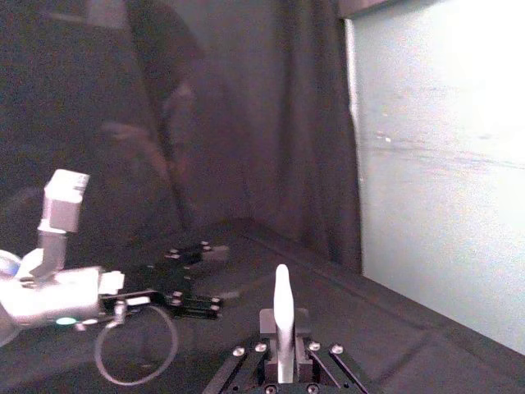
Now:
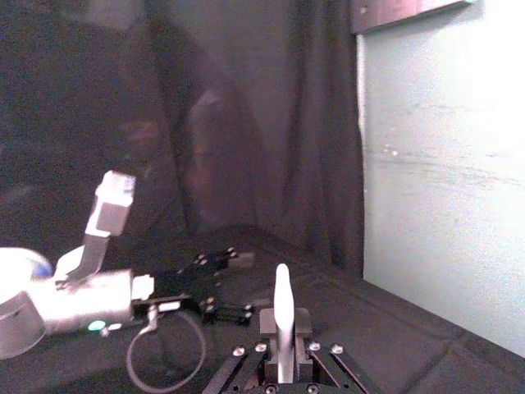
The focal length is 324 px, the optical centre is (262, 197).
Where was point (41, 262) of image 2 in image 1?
[16, 260]
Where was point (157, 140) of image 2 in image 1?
[145, 137]
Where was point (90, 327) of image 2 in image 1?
[59, 322]
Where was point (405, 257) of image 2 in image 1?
[404, 246]
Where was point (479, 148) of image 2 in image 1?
[472, 130]
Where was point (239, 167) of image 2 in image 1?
[230, 161]
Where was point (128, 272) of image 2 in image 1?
[96, 268]
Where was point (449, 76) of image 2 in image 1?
[438, 57]
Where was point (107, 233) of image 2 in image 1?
[62, 230]
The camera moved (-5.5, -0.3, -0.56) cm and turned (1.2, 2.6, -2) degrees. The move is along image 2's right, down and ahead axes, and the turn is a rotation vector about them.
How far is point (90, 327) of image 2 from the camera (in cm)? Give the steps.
In image 1: (59, 322)
Lens distortion: small
Corrected for the turn = (59, 322) rotated by (-1.2, -2.6, 2) degrees = (32, 326)
Parallax in x = 32 - 90 = -58 px
Pixels from centre = 32 - 262 = -230 px
Depth = (focal length * move right - pixels from centre * move ahead) / parallax = (324 * (-5.5) - (-230) * (-0.56)) / (-58) = (-1782 - 128.8) / (-58) = -1910.8 / (-58) = 32.9 cm
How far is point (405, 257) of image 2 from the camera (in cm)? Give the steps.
In image 1: (404, 246)
Lens distortion: small
Corrected for the turn = (404, 246) rotated by (-1.2, -2.6, 2) degrees = (385, 257)
Parallax in x = 385 - 405 = -20 px
Pixels from centre = 385 - 262 = 123 px
Depth = (focal length * move right - pixels from centre * move ahead) / parallax = (324 * (-5.5) - 123 * (-0.56)) / (-20) = (-1782 - (-68.88)) / (-20) = -1713.12 / (-20) = 85.7 cm
